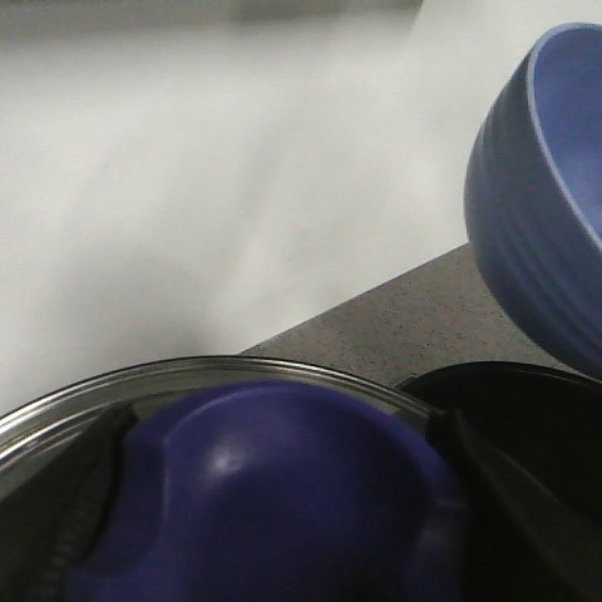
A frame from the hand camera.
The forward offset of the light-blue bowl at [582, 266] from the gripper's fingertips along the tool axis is 9.5 centimeters.
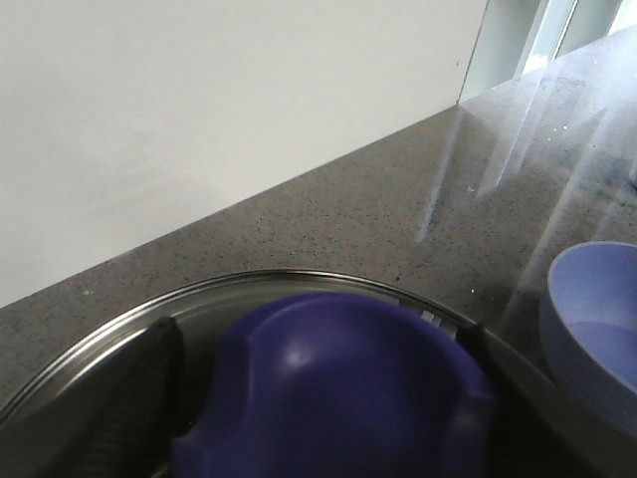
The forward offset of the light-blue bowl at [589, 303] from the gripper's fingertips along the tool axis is 22.4 centimeters.
